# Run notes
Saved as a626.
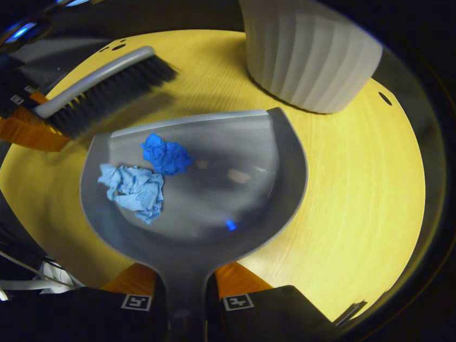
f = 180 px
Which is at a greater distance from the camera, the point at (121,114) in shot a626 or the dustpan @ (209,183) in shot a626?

Out of the point at (121,114) in shot a626 and the dustpan @ (209,183) in shot a626, the one further from the camera is the point at (121,114) in shot a626.

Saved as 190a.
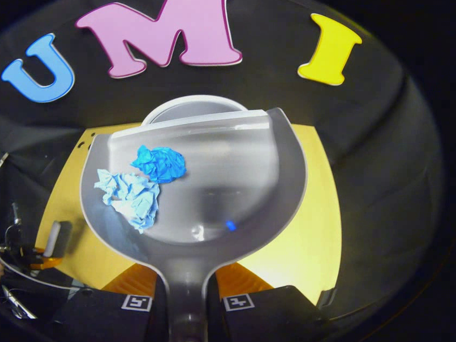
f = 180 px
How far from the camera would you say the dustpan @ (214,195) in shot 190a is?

Relative to the camera, the dustpan @ (214,195) in shot 190a sits at a depth of 5.5 in.

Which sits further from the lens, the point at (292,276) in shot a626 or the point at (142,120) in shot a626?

Of the two, the point at (142,120) in shot a626 and the point at (292,276) in shot a626, the farther is the point at (142,120) in shot a626.

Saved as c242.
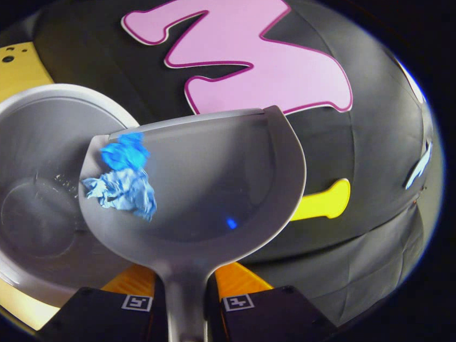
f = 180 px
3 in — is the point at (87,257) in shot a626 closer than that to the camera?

no

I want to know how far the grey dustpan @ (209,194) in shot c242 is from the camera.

Along the camera's viewing axis, the grey dustpan @ (209,194) in shot c242 is 5.9 in out.

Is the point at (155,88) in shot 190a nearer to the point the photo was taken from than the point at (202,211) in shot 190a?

no

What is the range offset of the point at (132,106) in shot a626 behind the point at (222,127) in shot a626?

The offset in depth of the point at (132,106) in shot a626 relative to the point at (222,127) in shot a626 is 1.6 in.

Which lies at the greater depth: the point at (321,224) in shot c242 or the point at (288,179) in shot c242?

Of the point at (321,224) in shot c242 and the point at (288,179) in shot c242, the more remote from the camera is the point at (321,224) in shot c242.

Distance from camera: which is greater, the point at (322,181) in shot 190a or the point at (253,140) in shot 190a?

Of the point at (322,181) in shot 190a and the point at (253,140) in shot 190a, the camera is farther from the point at (322,181) in shot 190a.

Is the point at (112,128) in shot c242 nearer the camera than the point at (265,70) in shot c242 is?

yes

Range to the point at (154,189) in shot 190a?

From the lens, the point at (154,189) in shot 190a is about 5.4 in away.

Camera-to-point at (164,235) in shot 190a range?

The point at (164,235) in shot 190a lies at roughly 4.9 in from the camera.

